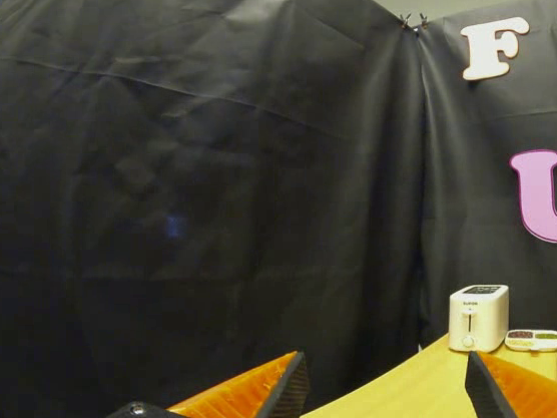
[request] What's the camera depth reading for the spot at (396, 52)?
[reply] 100.5 cm
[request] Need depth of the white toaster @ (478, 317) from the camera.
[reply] 58.9 cm
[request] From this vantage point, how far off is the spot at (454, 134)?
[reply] 92.4 cm
